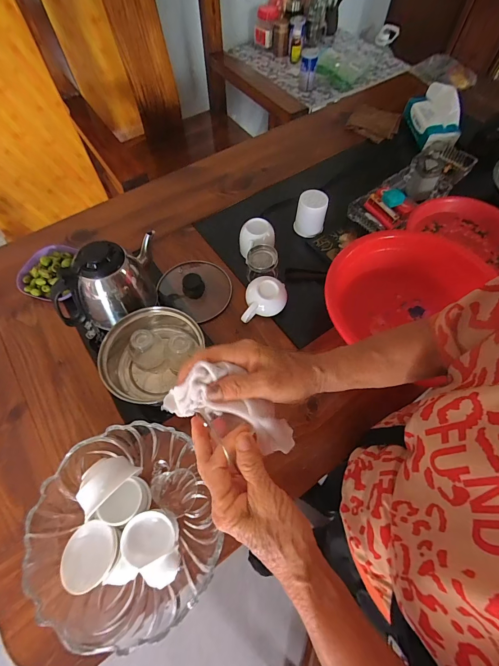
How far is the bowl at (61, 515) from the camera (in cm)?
42.3
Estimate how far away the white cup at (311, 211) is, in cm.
71.1
